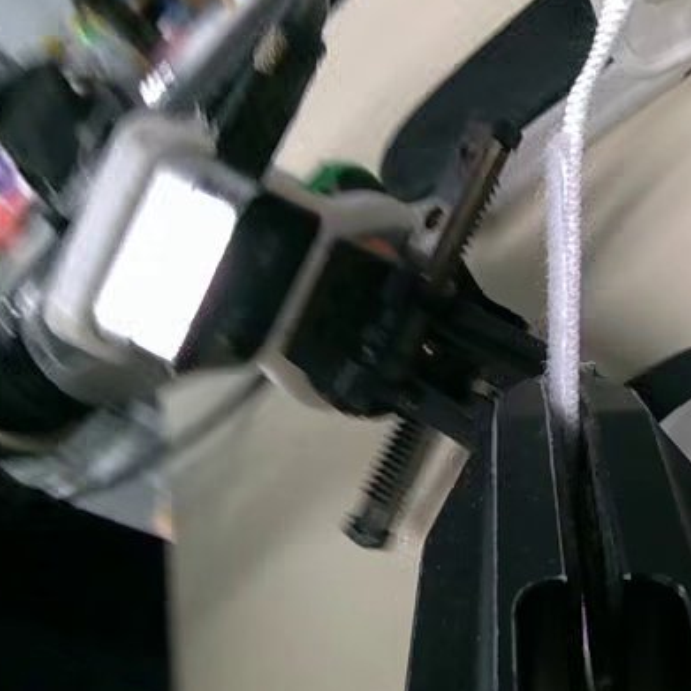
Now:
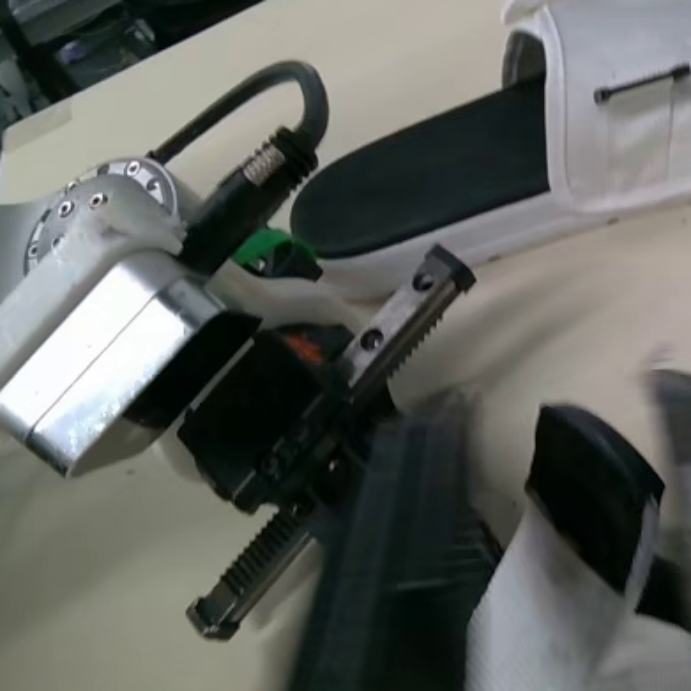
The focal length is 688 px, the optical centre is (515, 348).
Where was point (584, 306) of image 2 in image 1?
[677, 164]
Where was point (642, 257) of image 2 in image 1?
out of view
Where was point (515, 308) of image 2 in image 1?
[608, 190]
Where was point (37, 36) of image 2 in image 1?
hidden
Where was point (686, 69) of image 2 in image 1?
out of view
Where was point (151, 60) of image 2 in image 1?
hidden
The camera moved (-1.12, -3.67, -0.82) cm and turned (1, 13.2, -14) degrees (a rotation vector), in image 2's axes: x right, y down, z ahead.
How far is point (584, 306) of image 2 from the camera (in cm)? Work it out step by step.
Match in image 1: (677, 164)
Lens distortion: small
Without the rotation = (677, 164) rotated by (-1, -13.2, 14) degrees = (553, 207)
Parallax in y = 207 − 306 = -99 px
Pixels from centre = 207 − 348 = -141 px
Depth = (focal length × move down − pixels from centre × move ahead) ÷ parallax = (688 × (-3.67) − (-141) × (-0.82)) ÷ (-99) = (-2524.96 − 115.62) ÷ (-99) = -2640.58 ÷ (-99) = 26.7 cm
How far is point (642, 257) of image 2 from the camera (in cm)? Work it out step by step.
Match in image 1: out of view, so can't triangulate
Depth by eye ≈ 27.0 cm
